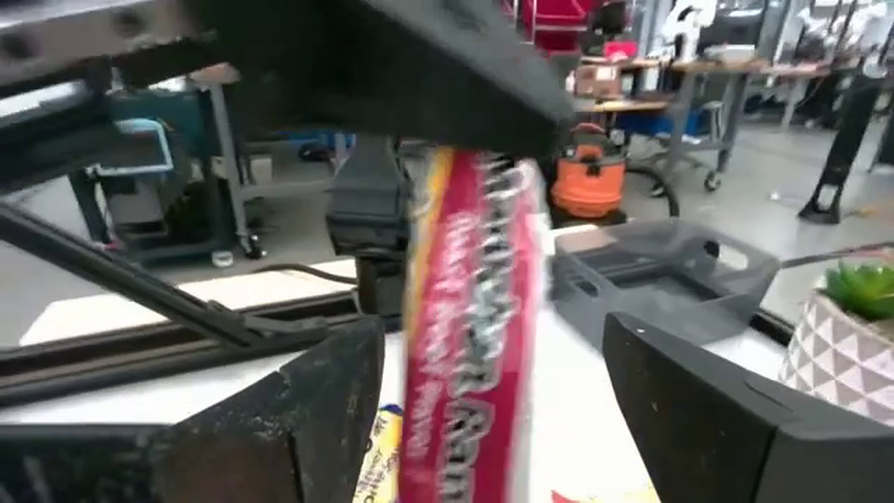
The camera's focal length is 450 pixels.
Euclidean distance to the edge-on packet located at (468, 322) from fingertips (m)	0.014
